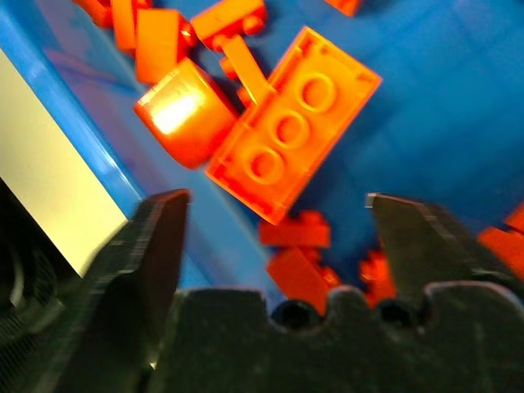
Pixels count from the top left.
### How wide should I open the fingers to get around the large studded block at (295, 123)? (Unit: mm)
About 30mm.

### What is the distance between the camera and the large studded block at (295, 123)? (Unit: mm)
About 111mm.

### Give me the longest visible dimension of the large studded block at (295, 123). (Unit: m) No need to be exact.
About 0.06m.

